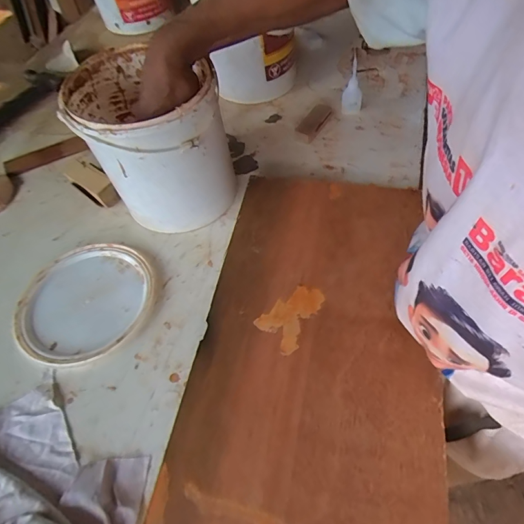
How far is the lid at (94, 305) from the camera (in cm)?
48.6
